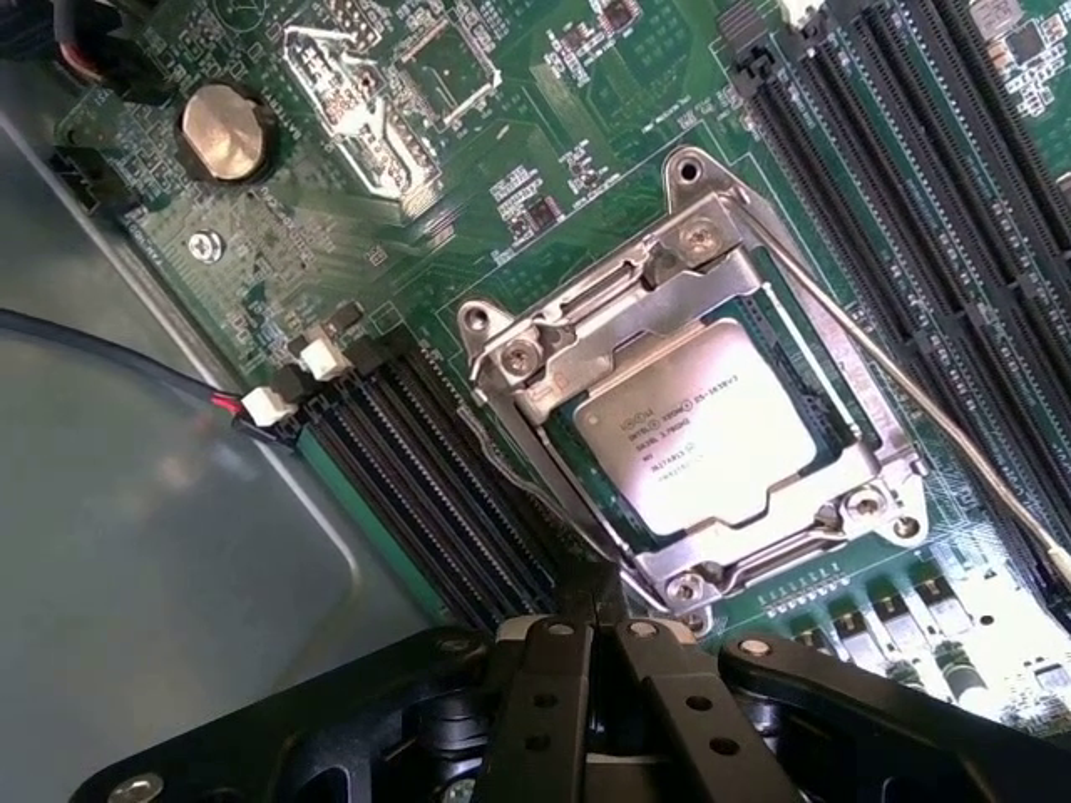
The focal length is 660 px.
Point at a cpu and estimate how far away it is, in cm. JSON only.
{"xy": [712, 425], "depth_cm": 14.5}
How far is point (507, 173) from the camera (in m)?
0.143
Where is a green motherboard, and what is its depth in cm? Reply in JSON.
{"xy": [554, 134], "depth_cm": 13.9}
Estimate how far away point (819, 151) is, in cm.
12.8
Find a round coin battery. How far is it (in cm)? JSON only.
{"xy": [225, 131], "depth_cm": 14.7}
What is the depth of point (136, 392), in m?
0.147
